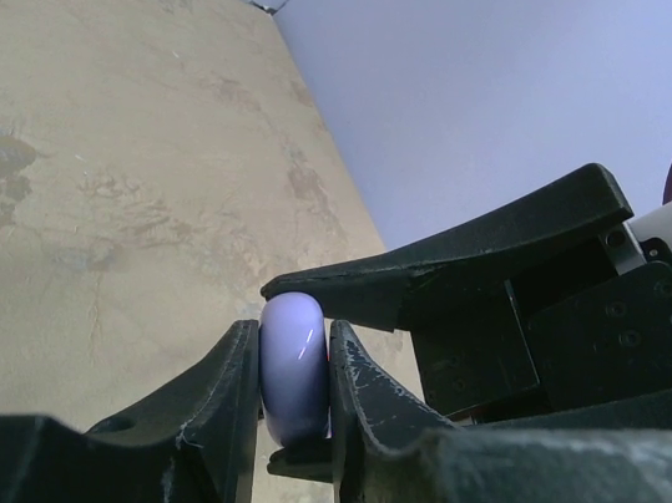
The surface at (544, 217) is at a depth of 16 centimeters.
Judging by eye, the surface at (560, 194) is 16 centimeters from the camera.
Measured from the camera, the surface at (92, 361) is 28 centimeters away.
Between the surface at (614, 40) and the surface at (89, 290), the one more in the foreground is the surface at (89, 290).
The distance between the lens and the surface at (600, 242) is 17 centimeters.
The picture puts the surface at (591, 346) at a depth of 16 centimeters.
